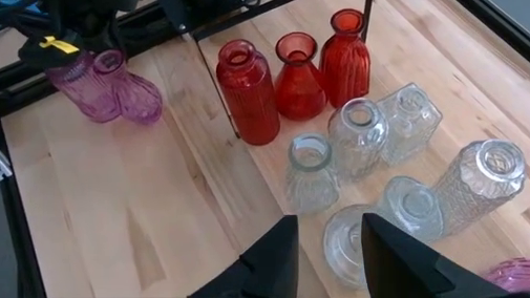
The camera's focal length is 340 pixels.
The gripper's remaining advance to be level with the ribbed red vase @ (299, 91) is 296mm.
In the end effector frame, the vertical misalignment between the approach axis and the ribbed red vase @ (299, 91) is 3mm up.
